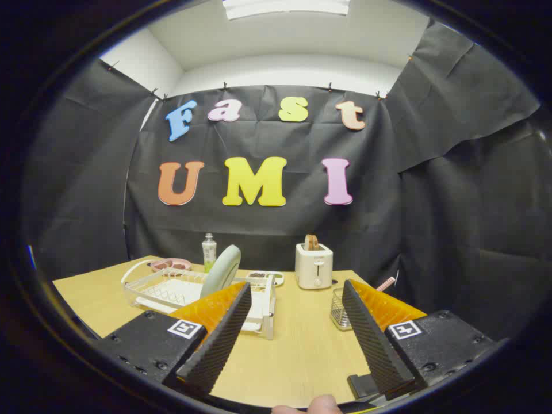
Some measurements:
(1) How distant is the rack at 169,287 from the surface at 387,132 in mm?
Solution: 1517
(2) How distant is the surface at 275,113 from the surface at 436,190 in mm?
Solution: 1061
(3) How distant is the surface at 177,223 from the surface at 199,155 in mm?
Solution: 472
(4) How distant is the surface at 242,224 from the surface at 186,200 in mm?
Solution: 371
